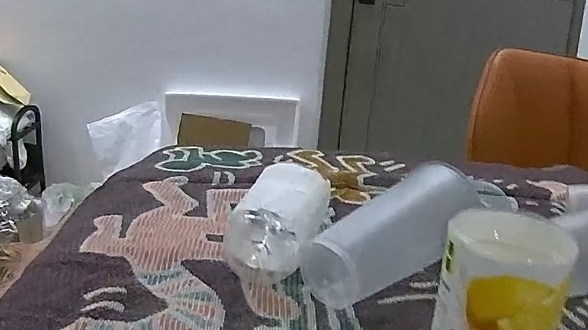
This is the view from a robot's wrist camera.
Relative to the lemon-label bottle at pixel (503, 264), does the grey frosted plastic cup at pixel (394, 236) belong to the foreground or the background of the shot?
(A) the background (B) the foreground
A
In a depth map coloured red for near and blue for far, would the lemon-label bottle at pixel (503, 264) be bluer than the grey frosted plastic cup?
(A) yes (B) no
B
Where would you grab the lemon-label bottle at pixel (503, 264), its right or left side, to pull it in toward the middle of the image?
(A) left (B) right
A
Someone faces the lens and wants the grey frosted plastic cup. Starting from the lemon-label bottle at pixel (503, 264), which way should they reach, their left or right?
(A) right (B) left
A
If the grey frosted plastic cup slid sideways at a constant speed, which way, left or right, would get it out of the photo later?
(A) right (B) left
B
